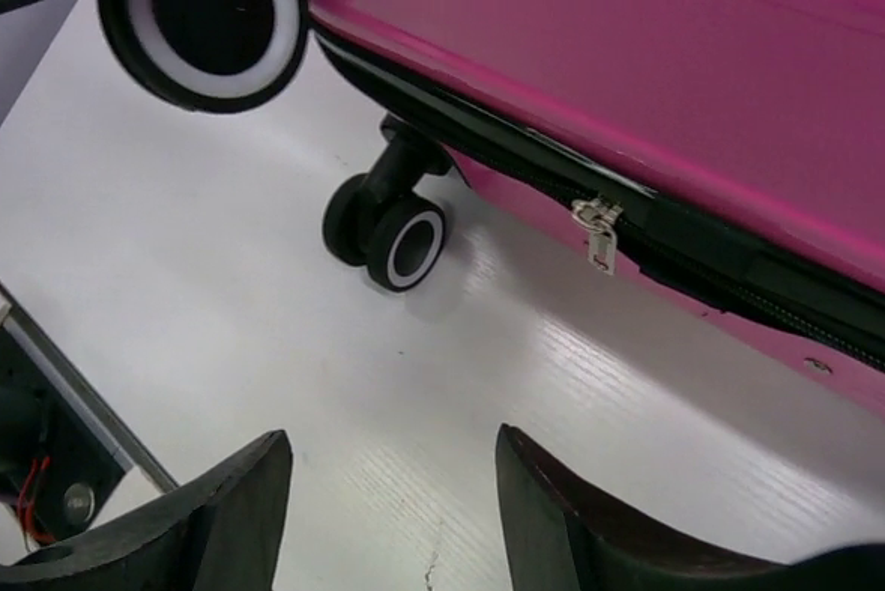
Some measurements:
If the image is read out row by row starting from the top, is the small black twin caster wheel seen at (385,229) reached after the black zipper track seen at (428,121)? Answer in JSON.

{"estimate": "yes"}

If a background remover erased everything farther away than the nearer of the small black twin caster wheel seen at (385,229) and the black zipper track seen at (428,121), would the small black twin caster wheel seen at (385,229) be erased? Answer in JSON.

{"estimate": "yes"}

